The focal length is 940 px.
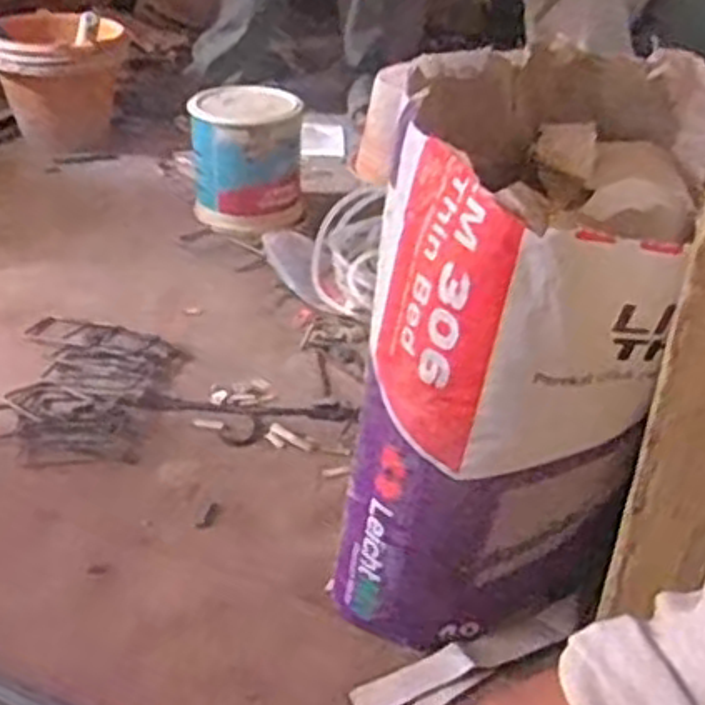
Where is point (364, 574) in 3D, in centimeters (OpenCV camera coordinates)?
(1.0, 19.0, 80.4)

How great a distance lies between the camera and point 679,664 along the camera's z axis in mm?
278

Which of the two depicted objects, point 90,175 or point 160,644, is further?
point 90,175

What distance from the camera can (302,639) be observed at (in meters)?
0.84

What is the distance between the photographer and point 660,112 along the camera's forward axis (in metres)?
0.79

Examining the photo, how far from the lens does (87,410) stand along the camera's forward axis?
1.11 metres

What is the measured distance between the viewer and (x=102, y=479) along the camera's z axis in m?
1.02

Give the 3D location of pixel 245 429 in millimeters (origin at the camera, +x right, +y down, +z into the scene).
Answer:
(-125, 90, 1102)

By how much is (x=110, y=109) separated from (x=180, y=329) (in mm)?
878

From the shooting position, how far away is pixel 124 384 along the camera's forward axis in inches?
45.65

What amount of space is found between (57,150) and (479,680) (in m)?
1.48

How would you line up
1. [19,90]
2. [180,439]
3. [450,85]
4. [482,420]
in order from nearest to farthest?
[482,420], [450,85], [180,439], [19,90]

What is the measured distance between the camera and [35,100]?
1.88 metres

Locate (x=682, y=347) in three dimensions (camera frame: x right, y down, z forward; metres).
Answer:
(0.134, -0.002, 0.384)

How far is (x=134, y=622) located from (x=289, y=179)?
0.91m

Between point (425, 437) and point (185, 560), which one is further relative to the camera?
point (185, 560)

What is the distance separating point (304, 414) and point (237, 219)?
1.826ft

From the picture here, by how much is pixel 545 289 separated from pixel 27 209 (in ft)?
4.41

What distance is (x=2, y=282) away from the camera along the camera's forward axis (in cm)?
142.9

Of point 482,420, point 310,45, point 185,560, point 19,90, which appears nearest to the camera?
point 482,420

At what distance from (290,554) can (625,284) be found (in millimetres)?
479

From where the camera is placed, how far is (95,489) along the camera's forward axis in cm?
100.4

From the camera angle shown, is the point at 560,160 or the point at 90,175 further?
the point at 90,175
